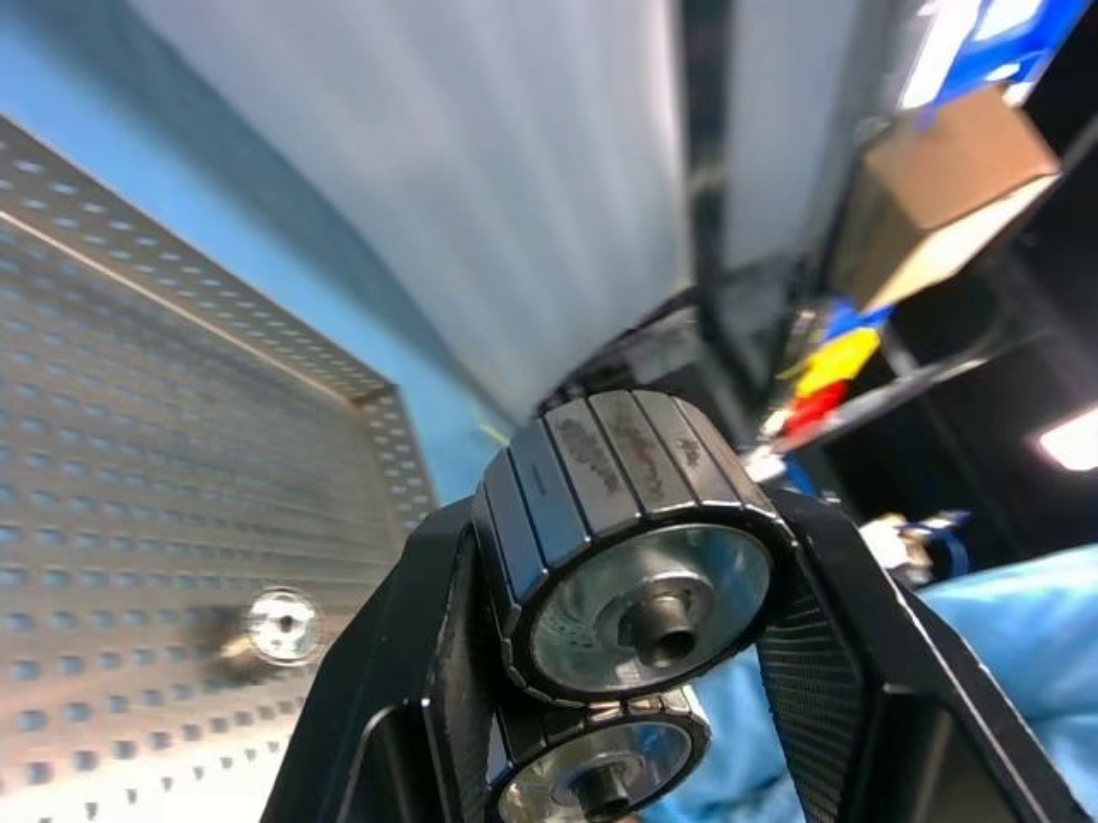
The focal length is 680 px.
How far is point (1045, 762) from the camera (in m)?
0.060
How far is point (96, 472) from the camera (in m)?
0.257
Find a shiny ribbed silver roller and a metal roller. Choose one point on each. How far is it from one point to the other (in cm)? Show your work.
Shiny ribbed silver roller: pixel (630, 540), depth ≈ 7.3 cm
Metal roller: pixel (592, 763), depth ≈ 9.1 cm
Gap across the image ≈ 3.3 cm
Depth gap = 9.1 - 7.3 = 1.8 cm
Distance = √(gap across the image² + depth gap²) = √(3.3² + 1.8²) = 3.8 cm
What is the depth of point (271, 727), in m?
0.285
